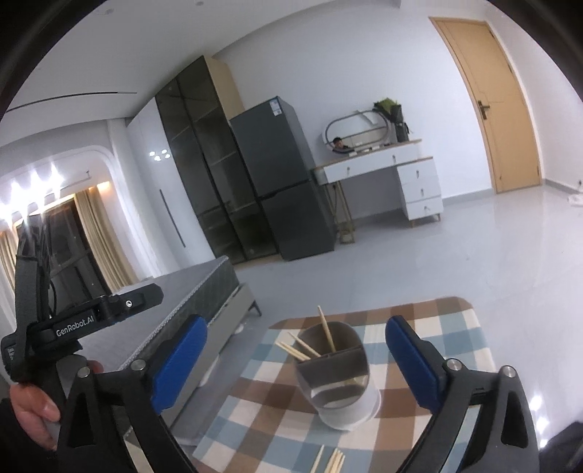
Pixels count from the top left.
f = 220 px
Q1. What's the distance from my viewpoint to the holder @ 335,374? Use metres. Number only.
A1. 0.32

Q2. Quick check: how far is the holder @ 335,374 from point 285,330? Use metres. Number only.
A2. 0.34

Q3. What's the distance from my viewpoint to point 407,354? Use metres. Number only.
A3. 0.09

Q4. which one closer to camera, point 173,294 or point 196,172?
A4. point 173,294

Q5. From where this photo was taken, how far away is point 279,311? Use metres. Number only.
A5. 1.40

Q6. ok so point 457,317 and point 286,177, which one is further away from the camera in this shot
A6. point 286,177

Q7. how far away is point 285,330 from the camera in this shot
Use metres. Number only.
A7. 0.64

